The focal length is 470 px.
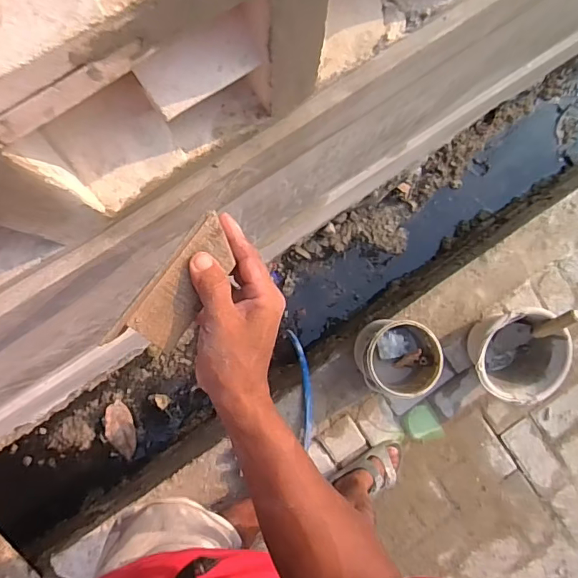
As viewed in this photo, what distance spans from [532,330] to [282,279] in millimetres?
751

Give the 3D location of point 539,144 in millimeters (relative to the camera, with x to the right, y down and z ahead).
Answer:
(852, -494, 1567)

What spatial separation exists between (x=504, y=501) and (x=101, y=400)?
120.9 centimetres

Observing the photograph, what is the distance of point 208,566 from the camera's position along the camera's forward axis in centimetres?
52.9

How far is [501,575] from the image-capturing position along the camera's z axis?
1.204 metres

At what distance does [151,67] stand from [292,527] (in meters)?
0.344

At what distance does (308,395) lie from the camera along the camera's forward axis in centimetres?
118.4

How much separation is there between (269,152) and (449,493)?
44.52 inches

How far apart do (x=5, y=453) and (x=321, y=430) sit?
3.277ft

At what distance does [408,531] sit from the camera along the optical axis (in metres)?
1.216

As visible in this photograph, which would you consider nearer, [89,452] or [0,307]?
[0,307]

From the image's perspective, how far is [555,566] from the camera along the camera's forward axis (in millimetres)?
1200

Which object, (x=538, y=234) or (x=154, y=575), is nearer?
(x=154, y=575)

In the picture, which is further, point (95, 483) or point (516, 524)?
point (95, 483)

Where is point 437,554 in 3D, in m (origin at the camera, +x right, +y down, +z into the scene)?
(0.388, 0.693, 1.214)

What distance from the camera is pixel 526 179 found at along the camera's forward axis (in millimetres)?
1562

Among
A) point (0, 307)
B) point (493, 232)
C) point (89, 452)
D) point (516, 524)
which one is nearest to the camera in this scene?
point (0, 307)

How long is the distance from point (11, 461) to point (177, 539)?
1.068m

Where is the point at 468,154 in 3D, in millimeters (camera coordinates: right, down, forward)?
(609, -456, 1560)

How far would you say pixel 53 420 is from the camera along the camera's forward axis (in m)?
1.468

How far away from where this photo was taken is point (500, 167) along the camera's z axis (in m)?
1.572

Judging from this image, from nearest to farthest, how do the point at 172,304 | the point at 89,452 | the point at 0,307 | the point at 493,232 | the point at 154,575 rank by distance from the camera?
the point at 172,304 → the point at 0,307 → the point at 154,575 → the point at 493,232 → the point at 89,452

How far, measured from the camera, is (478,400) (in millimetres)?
1249
